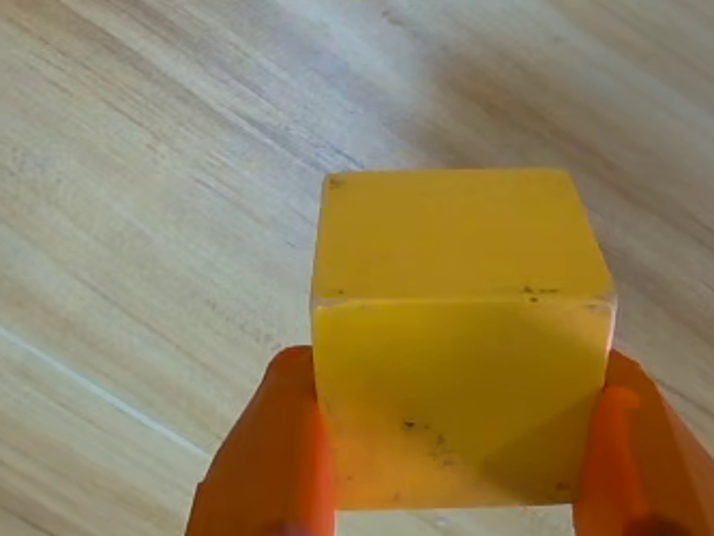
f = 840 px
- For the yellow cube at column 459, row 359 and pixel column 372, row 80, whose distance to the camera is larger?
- Probably pixel column 372, row 80.
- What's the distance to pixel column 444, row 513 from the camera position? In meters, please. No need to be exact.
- Estimated at 0.26 m.
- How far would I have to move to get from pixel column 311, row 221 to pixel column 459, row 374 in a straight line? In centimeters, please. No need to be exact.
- About 11 cm.
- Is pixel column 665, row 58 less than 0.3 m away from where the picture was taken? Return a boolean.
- True
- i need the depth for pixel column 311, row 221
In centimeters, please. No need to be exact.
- Roughly 23 cm.
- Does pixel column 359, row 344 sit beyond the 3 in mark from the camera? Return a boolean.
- True
